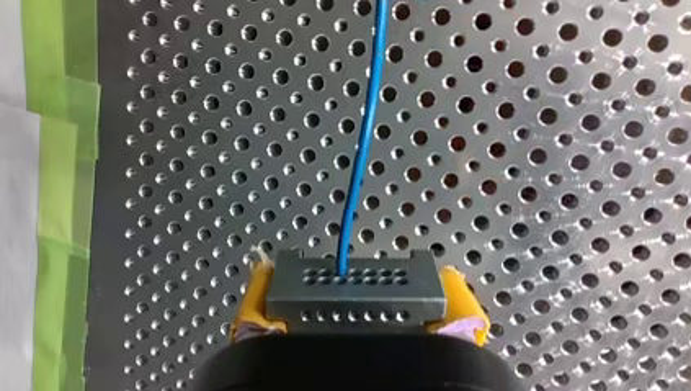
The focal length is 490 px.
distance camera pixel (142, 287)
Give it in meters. Close to 0.322 m.
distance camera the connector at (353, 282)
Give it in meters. Close to 0.115 m.
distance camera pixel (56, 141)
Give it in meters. Close to 0.312 m.
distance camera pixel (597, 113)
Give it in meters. Close to 0.242 m.
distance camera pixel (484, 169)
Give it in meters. Close to 0.259 m.
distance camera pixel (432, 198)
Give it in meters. Close to 0.272 m.
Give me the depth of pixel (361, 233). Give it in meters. Looks like 0.283 m.
